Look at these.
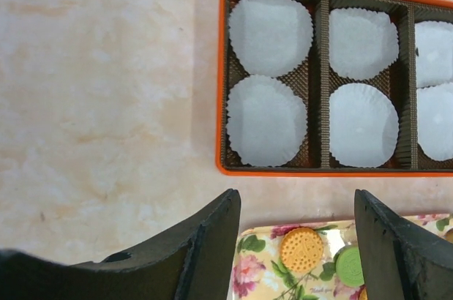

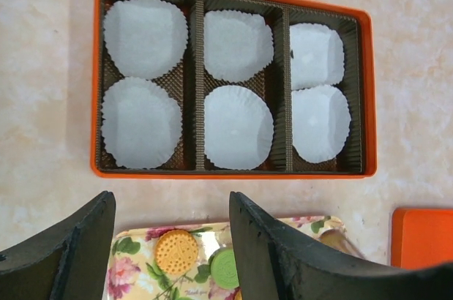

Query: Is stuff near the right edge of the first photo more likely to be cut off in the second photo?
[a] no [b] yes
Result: [a]
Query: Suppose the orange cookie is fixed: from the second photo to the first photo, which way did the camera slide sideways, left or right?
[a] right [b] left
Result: [b]
